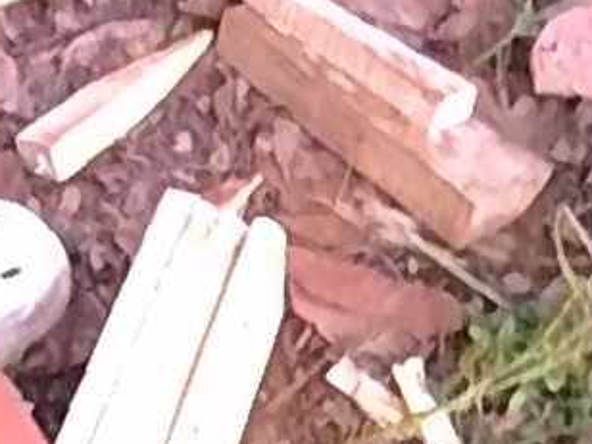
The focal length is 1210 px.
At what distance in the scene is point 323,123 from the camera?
788 millimetres

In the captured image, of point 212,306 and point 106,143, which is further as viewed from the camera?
point 106,143

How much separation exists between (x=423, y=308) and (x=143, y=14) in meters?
0.305

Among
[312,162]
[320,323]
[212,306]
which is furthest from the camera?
[312,162]

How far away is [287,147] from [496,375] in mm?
228

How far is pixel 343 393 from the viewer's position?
68.5 centimetres

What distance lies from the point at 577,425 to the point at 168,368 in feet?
0.773

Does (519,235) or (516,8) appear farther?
(516,8)

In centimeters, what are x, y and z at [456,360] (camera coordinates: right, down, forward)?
(9.2, 7.9, 68.4)

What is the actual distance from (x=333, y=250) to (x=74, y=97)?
0.644 ft

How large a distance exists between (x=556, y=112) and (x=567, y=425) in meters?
0.228

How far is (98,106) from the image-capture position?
787 mm

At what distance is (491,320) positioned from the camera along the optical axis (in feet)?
2.268

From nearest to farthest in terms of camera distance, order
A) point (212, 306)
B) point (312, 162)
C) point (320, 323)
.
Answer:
point (212, 306) < point (320, 323) < point (312, 162)

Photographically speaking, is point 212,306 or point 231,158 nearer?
point 212,306

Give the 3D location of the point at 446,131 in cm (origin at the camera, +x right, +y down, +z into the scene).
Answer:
(9.6, -5.8, 76.8)

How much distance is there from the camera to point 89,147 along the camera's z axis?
0.777m

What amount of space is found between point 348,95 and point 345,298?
0.471 ft

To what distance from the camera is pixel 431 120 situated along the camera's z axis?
0.763 metres

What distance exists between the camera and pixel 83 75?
819 millimetres

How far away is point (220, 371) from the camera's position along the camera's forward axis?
612 mm

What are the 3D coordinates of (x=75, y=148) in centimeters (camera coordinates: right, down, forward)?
(-13.9, -4.6, 76.9)

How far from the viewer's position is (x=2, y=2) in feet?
2.737
